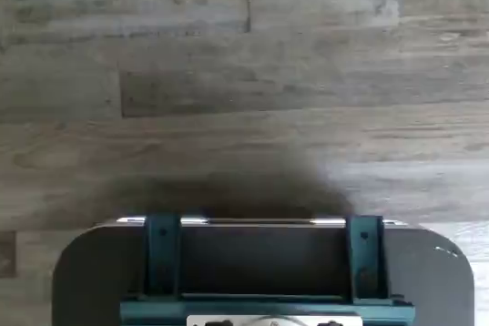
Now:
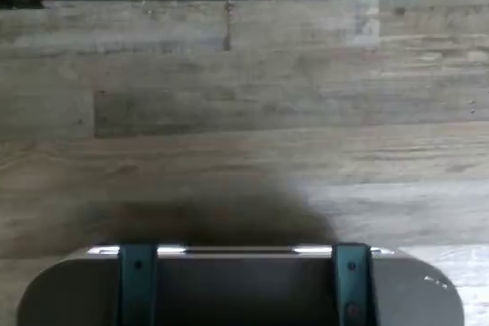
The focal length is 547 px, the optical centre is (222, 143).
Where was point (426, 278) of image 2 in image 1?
[437, 248]
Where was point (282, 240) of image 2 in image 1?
[298, 213]
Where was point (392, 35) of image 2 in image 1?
[410, 16]
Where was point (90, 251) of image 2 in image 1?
[119, 220]
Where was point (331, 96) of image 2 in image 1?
[350, 76]
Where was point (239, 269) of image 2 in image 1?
[257, 238]
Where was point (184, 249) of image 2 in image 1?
[206, 220]
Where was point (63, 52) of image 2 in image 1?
[91, 36]
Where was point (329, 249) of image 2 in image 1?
[343, 220]
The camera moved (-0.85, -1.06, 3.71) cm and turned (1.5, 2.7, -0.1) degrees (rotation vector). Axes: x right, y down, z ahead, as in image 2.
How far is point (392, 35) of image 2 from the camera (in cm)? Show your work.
Same point in image 1: (410, 16)
Lens distortion: small
Corrected for the turn = (410, 16) rotated by (-1.5, -2.7, 0.1) degrees = (381, 33)
Disparity in x = 381 - 392 = -11 px
Pixels from centre = 381 - 222 = 159 px
Depth = (focal length * move right - pixels from centre * move ahead) / disparity = (547 * (-0.85) - 159 * 3.71) / (-11) = (-464.95 - 589.89) / (-11) = -1054.84 / (-11) = 95.9 cm
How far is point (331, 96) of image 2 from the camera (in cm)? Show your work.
Same point in image 1: (350, 76)
Lens distortion: small
Corrected for the turn = (350, 76) rotated by (-1.5, -2.7, 0.1) degrees = (323, 91)
Disparity in x = 323 - 331 = -8 px, too small to triangulate
Estimated depth ≈ 96.2 cm
